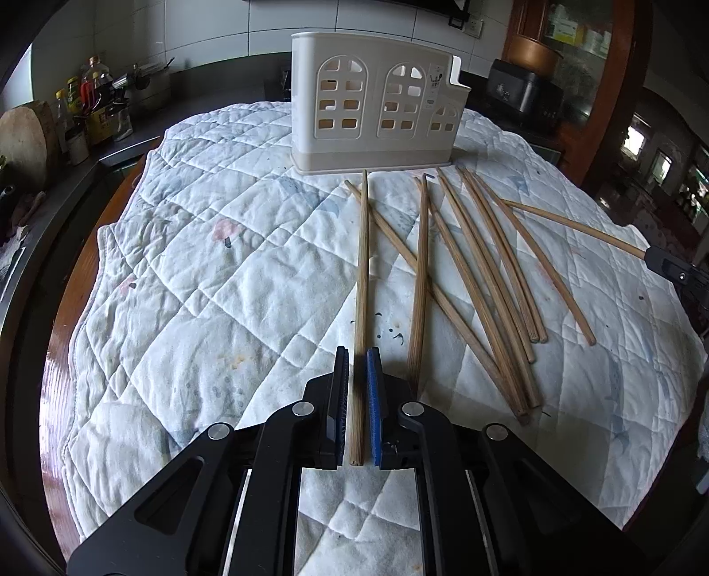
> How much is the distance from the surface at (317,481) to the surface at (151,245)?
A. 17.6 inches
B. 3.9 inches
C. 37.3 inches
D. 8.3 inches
D
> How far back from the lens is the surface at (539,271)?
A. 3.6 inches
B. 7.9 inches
B
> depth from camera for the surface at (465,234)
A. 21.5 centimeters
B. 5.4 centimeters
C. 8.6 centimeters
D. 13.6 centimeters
A
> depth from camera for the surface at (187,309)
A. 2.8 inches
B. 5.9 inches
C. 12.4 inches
B
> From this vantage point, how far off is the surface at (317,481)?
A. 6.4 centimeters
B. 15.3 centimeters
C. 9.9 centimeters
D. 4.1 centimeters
C
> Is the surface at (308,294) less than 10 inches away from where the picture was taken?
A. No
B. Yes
B
